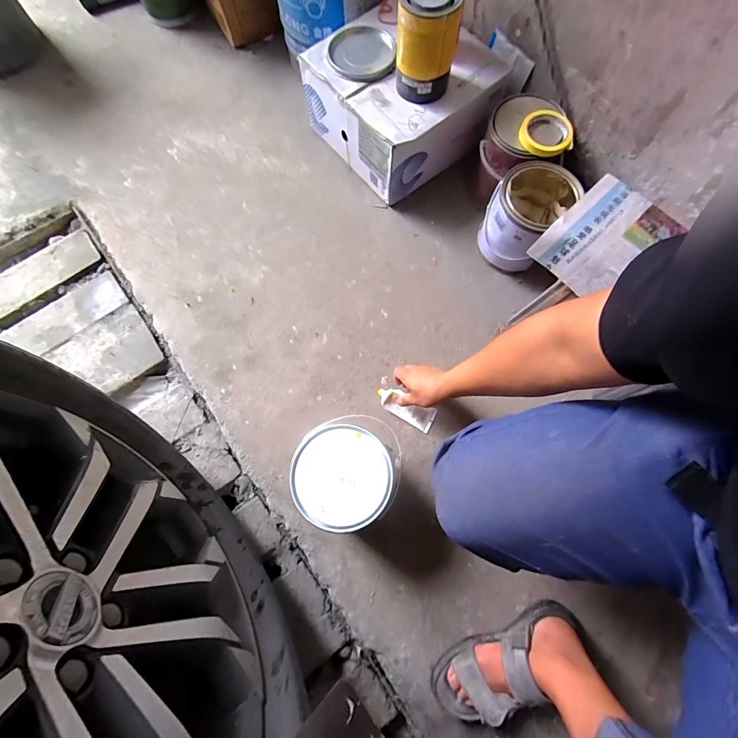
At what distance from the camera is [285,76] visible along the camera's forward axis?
951mm

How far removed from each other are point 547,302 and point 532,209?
0.942ft

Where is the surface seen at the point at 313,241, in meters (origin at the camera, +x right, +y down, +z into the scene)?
(-0.134, -0.305, 0.795)

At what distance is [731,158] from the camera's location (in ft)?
1.766

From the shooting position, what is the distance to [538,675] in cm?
48.2

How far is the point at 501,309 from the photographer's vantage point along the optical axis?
0.755m

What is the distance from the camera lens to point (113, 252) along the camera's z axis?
2.593ft

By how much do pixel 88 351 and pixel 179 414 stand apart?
0.256 meters

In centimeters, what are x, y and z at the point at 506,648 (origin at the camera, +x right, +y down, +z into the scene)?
(22.0, 44.9, 53.2)

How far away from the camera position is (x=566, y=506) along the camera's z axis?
320 mm

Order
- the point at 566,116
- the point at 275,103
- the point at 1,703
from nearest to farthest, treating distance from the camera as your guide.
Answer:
the point at 1,703
the point at 566,116
the point at 275,103

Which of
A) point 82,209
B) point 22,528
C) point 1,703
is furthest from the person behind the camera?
point 82,209

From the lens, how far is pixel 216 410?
69.2 cm

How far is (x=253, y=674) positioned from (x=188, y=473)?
0.326 metres

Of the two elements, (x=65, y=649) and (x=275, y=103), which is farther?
(x=275, y=103)

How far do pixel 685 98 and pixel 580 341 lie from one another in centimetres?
56.3

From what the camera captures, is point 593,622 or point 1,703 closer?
point 1,703

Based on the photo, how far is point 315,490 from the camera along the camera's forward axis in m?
0.492

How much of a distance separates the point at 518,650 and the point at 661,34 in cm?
99.1

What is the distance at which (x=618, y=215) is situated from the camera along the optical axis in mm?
512

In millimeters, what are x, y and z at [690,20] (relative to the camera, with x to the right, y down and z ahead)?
(475, -515, 490)

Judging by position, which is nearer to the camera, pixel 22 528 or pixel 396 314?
pixel 22 528

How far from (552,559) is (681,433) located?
17.4 centimetres
